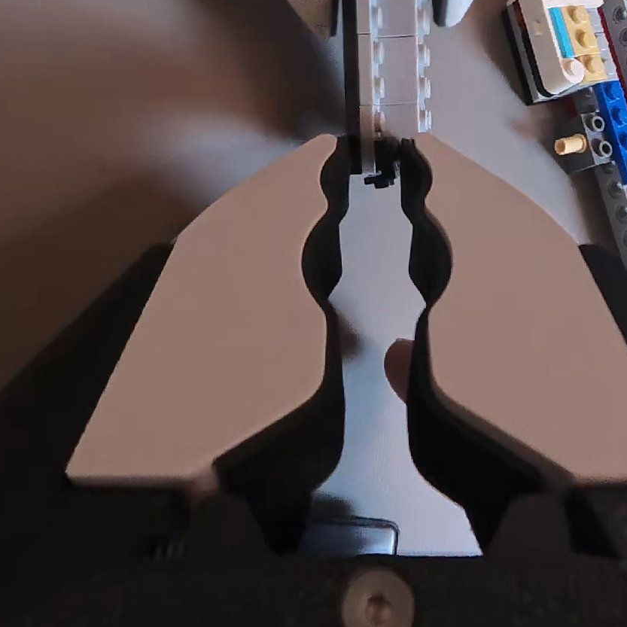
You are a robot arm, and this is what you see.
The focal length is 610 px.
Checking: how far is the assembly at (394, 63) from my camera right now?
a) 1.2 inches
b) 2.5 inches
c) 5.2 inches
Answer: c)
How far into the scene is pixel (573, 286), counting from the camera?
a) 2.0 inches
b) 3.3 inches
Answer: b)
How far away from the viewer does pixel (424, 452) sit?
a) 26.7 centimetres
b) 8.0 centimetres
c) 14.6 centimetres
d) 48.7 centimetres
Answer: b)
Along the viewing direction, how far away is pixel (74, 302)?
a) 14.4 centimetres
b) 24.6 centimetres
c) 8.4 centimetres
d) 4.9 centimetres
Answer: a)
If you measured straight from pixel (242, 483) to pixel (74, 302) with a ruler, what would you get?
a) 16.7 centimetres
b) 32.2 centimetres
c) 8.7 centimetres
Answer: c)
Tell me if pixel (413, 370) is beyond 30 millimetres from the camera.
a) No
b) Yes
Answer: b)
